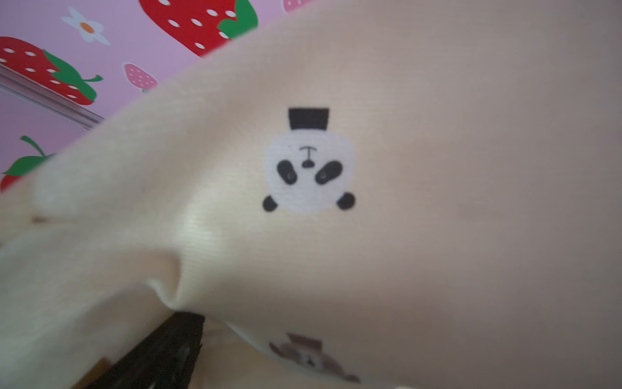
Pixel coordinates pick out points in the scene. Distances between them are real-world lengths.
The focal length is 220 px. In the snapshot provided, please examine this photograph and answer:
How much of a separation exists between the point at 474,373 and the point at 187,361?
0.099 m

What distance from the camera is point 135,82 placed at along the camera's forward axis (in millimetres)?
523

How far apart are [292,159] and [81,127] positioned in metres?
0.821

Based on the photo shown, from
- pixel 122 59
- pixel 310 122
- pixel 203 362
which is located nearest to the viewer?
pixel 310 122

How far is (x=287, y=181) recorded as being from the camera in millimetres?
66

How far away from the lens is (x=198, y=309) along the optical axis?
0.075m

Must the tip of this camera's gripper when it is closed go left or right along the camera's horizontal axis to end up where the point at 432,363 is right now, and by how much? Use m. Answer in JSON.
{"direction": "right", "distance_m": 0.039}

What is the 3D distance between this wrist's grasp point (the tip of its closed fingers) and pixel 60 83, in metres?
0.803

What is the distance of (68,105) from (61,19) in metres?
0.260

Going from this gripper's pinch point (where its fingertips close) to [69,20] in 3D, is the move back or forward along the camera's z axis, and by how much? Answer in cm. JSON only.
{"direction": "forward", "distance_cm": 30.8}

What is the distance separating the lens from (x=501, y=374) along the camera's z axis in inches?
2.28

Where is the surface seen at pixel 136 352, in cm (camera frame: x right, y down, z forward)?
(-5.2, 4.5, 6.6)

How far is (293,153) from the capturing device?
0.212ft

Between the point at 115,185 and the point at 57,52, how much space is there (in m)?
0.679

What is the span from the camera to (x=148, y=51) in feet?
1.475

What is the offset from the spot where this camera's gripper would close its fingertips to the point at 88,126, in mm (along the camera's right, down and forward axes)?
(-603, -220, 504)

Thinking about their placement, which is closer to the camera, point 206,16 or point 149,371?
point 149,371

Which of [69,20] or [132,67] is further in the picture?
[132,67]

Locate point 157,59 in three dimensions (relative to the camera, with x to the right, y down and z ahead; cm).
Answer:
(-31.9, -26.4, 46.4)

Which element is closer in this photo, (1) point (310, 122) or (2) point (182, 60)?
(1) point (310, 122)

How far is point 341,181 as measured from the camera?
65mm

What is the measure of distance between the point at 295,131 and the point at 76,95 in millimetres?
812

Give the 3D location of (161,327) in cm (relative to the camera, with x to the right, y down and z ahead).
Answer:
(-5.1, 4.4, 7.6)

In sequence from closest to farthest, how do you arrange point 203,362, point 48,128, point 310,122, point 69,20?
point 310,122, point 203,362, point 69,20, point 48,128

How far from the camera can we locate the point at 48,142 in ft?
1.763

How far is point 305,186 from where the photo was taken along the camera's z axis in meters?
0.066
